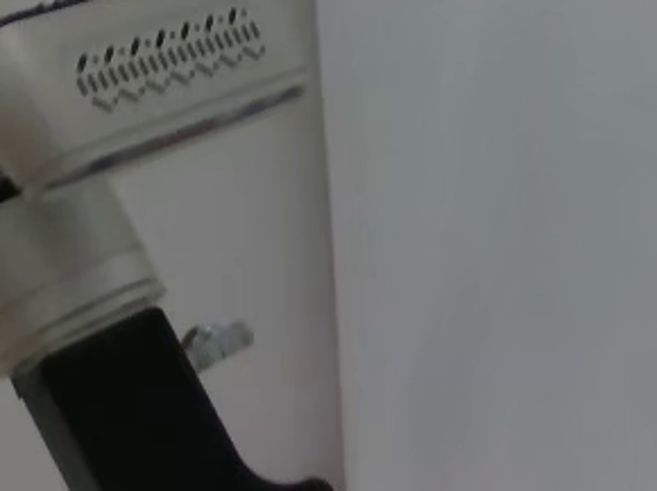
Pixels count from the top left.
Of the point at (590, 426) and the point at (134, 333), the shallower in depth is the point at (134, 333).
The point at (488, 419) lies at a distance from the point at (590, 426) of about ten centimetres.
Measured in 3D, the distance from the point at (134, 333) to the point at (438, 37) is fifty-one centimetres.
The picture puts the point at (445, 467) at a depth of ninety centimetres.
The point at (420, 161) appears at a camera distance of eighty-eight centimetres.
